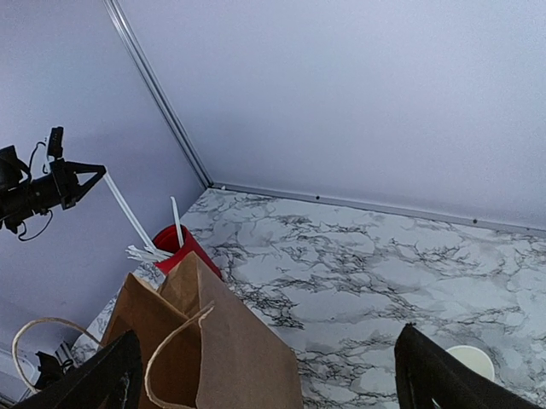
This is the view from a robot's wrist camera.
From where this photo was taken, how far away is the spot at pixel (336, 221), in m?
0.68 m
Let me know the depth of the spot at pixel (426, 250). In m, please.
0.53 m
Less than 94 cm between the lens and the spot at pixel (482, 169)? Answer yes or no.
yes
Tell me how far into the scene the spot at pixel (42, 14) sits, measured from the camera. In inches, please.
20 in
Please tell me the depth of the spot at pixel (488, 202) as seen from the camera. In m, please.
0.50 m
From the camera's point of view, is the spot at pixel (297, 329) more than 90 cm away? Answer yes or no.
no
